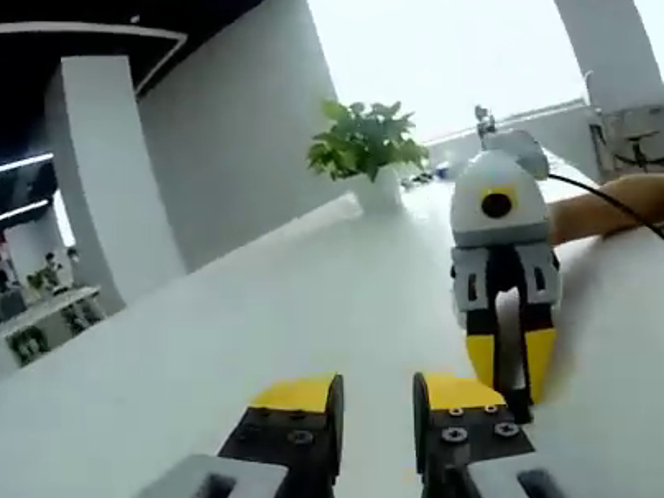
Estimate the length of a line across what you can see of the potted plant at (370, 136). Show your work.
Physical size ≈ 26.8 cm
Edge pixels: (344, 180), (390, 106)
Size in the image = sqrt((390 - 344)^2 + (180 - 106)^2) = 87 px
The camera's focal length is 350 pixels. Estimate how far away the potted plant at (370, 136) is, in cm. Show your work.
Depth = focal length * physical size / size in the image = 350 * 26.8 / 87 = 107.8 cm
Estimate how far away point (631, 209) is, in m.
0.32
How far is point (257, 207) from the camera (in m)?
3.06
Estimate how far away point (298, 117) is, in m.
2.72
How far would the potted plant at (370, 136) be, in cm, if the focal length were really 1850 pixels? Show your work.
Depth = focal length * physical size / size in the image = 1850 * 26.8 / 87 = 569.9 cm
